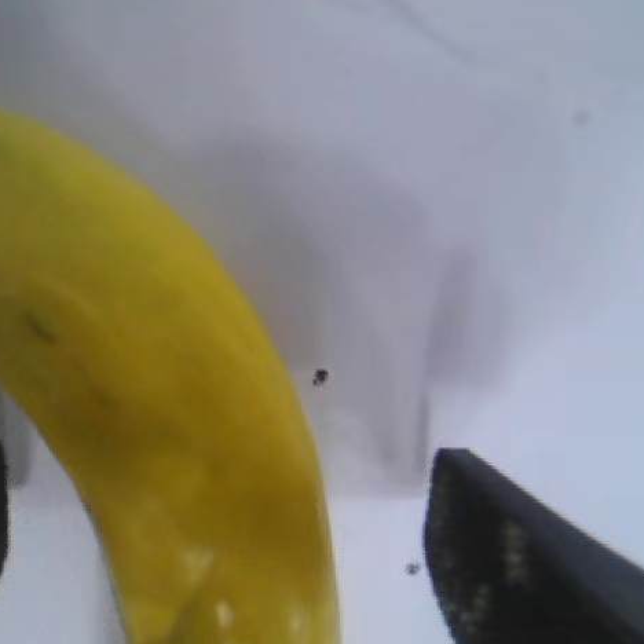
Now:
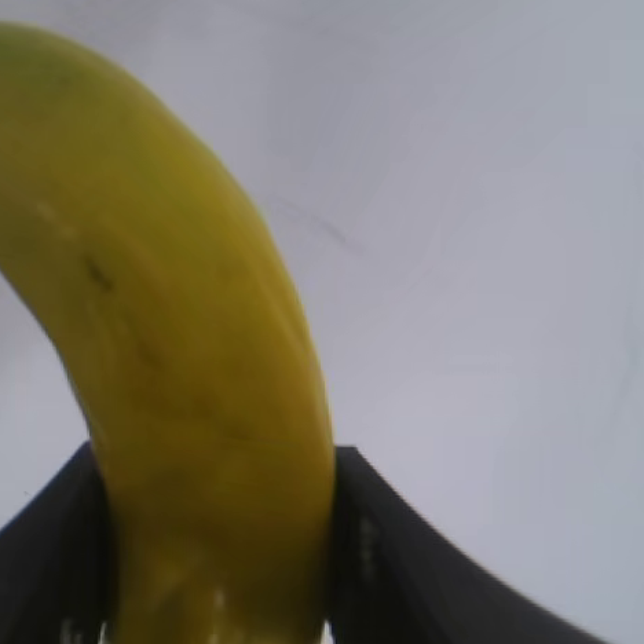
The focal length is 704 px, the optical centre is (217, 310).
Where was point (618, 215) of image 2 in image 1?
out of view
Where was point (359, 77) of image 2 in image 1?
out of view
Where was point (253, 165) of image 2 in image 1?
out of view
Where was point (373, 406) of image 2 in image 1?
[391, 20]
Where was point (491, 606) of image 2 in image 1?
on the gripper
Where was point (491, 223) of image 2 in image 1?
out of view
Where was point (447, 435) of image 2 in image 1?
out of view
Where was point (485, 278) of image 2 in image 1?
out of view
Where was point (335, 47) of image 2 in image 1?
out of view
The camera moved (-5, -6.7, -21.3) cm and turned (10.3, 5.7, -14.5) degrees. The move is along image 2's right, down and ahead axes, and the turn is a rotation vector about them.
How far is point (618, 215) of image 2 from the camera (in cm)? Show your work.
Same point in image 1: out of view, so can't triangulate
Depth by eye ≈ 37.2 cm
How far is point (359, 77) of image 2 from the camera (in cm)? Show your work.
Same point in image 1: out of view, so can't triangulate
Depth by eye ≈ 34.7 cm
